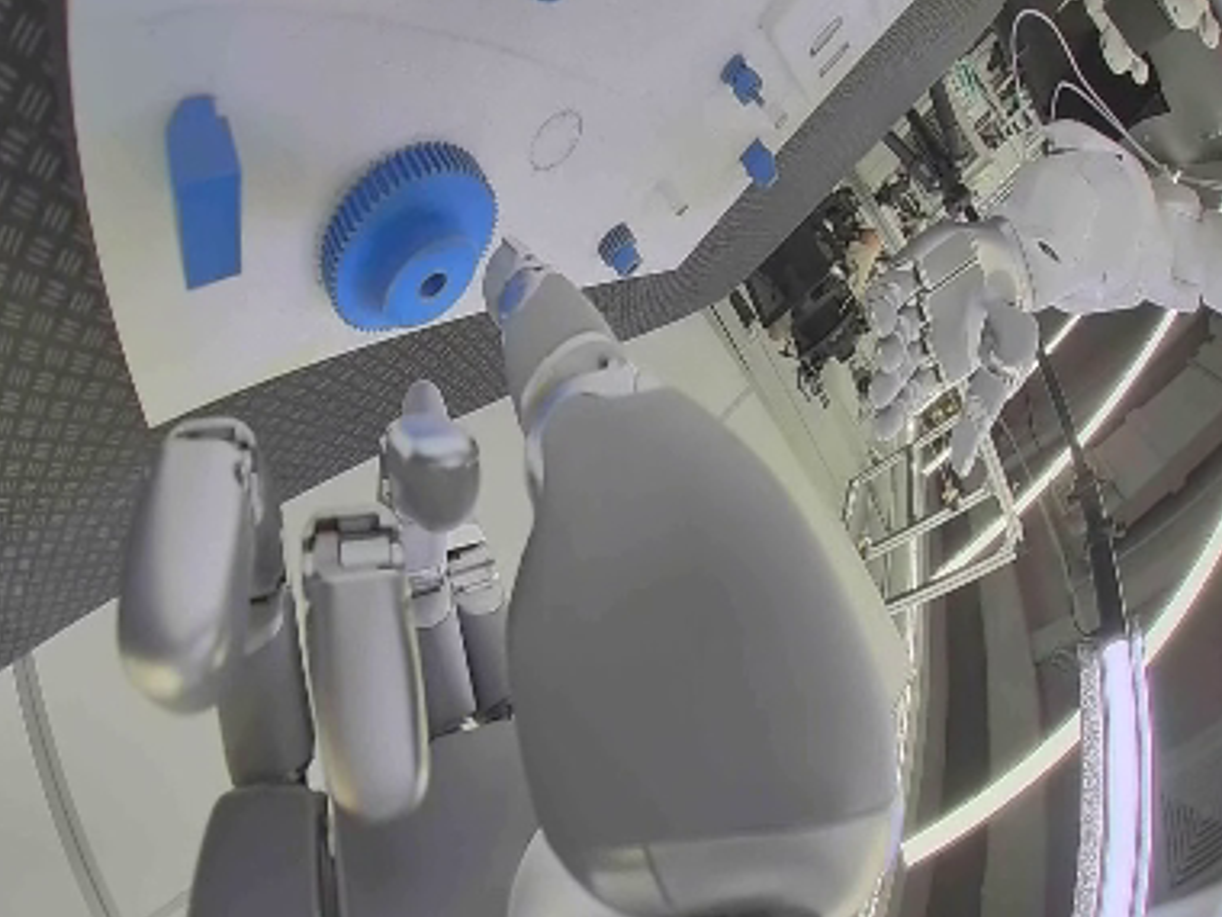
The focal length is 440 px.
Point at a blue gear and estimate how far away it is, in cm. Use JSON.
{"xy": [410, 233], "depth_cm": 11.8}
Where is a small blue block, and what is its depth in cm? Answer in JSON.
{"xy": [204, 188], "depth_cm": 5.7}
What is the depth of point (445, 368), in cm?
28.1
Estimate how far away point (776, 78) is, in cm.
19.9
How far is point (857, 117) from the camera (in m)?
0.345
